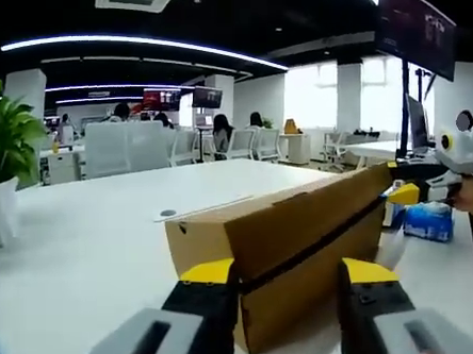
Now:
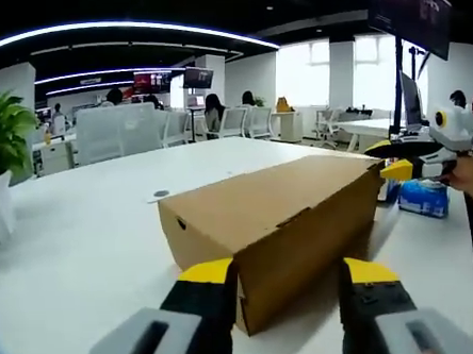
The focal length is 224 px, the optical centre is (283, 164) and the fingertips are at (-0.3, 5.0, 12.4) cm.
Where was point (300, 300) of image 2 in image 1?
[302, 323]
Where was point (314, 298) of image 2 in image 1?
[317, 322]
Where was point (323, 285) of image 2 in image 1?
[325, 309]
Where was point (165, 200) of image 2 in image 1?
[171, 219]
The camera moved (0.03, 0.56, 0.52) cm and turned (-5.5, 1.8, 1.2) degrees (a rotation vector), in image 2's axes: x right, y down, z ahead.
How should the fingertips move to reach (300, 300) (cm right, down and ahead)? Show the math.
In image 1: (302, 323)
Lens distortion: too large to triangulate
Depth by eye ≈ 20.4 cm
Right of the camera ≈ 1.8 cm
Down from the camera ≈ 14.4 cm
From the fingertips = (right, down, depth) - fingertips = (1.8, 14.4, 20.4) - (-0.3, 5.0, 12.4) = (2.1, 9.4, 8.0) cm
Would closing now pinch that exact spot? no
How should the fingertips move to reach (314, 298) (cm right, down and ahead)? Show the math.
In image 1: (317, 322)
Lens distortion: too large to triangulate
Depth by eye ≈ 20.7 cm
Right of the camera ≈ 3.3 cm
Down from the camera ≈ 14.4 cm
From the fingertips = (right, down, depth) - fingertips = (3.3, 14.4, 20.7) - (-0.3, 5.0, 12.4) = (3.6, 9.4, 8.3) cm
Would closing now pinch that exact spot? no
